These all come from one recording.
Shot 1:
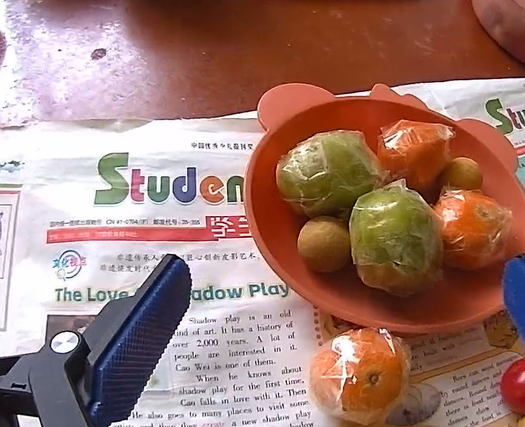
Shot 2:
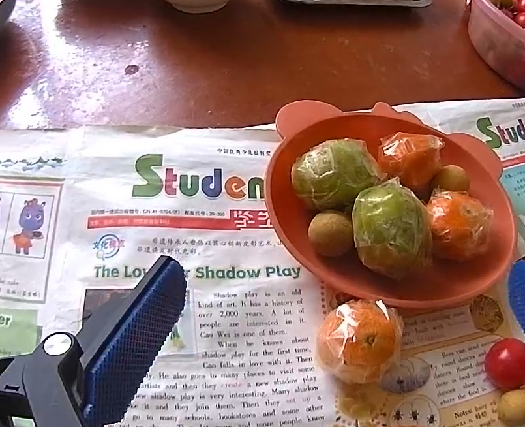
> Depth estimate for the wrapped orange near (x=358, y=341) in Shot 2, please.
16.7cm
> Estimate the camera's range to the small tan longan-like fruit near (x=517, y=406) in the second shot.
16.3cm
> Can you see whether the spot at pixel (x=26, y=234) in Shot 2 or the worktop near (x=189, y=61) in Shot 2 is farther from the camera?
the worktop near (x=189, y=61) in Shot 2
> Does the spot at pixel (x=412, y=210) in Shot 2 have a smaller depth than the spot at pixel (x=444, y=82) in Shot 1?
yep
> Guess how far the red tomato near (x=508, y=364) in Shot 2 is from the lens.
17.4cm
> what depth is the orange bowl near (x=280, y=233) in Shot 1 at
18.7cm
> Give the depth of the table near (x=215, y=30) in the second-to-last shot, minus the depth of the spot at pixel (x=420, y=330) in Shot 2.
7.7cm
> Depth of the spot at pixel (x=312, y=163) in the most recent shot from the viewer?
21.5cm
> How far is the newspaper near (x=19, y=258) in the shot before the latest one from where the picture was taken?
18.1cm
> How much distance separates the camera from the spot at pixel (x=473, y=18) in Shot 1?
33.5cm
